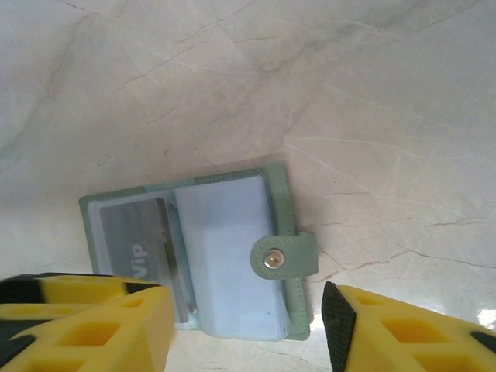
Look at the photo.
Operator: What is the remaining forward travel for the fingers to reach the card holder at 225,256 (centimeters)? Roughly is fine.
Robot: Around 8 centimeters to go.
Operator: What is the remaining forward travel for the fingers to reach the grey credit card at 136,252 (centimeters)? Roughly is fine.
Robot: Around 10 centimeters to go.
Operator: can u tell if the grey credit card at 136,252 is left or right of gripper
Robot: From what I can see, left.
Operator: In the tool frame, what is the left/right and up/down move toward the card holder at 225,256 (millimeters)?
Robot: In gripper coordinates, pointing the fingers straight at the card holder at 225,256 calls for a shift of 14 millimeters left and 50 millimeters down.
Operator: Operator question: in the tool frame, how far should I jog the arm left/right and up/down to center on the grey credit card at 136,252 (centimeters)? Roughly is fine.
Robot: It's 8 centimeters left and 6 centimeters down in the gripper's frame.
